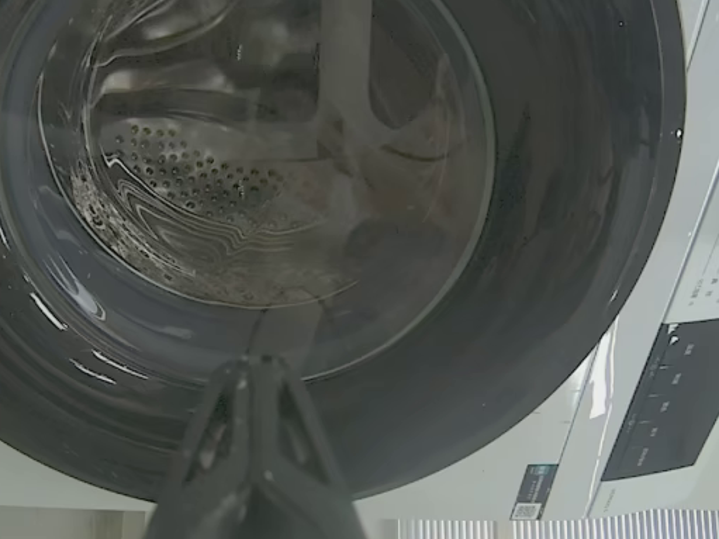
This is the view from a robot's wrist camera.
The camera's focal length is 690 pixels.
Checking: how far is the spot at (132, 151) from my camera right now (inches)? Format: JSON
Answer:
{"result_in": 18.8}
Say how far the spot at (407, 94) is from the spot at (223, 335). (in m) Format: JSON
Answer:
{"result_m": 0.221}
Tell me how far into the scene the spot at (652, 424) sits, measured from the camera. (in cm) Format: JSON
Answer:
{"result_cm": 56.4}
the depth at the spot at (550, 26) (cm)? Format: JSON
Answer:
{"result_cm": 38.1}
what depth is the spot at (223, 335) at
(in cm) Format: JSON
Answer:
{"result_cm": 52.6}
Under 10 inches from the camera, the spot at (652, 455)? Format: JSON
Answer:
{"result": false}
